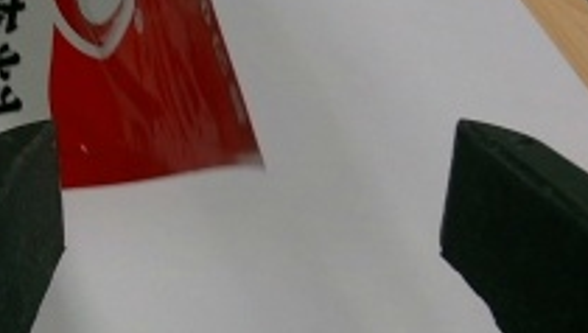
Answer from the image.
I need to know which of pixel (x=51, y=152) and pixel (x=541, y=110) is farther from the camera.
Pixel (x=541, y=110).

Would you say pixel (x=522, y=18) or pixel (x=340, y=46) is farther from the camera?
Pixel (x=522, y=18).

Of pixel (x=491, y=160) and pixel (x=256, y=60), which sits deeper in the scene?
Pixel (x=256, y=60).

